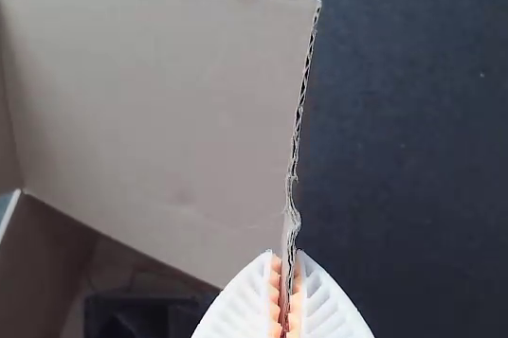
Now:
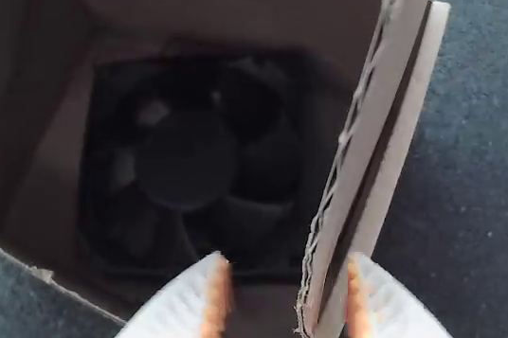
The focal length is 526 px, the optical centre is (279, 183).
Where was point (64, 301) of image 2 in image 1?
out of view
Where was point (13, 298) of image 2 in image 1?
out of view
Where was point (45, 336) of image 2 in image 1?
out of view
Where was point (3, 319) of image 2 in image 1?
out of view
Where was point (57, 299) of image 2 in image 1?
out of view
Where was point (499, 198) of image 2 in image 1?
out of view
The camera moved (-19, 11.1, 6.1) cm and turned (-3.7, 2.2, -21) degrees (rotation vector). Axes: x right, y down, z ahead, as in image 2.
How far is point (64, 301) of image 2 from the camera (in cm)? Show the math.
Same point in image 1: out of view, so can't triangulate
Estimated depth ≈ 21.8 cm
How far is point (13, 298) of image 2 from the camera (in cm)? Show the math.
Same point in image 1: out of view, so can't triangulate
Estimated depth ≈ 21.9 cm
